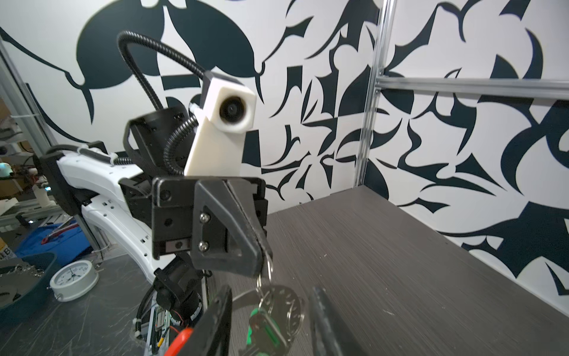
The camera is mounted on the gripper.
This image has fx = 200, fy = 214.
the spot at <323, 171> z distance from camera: 87 centimeters
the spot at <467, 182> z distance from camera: 57 centimeters
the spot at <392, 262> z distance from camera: 55 centimeters
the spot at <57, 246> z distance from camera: 61 centimeters
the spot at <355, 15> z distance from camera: 65 centimeters
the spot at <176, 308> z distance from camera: 39 centimeters
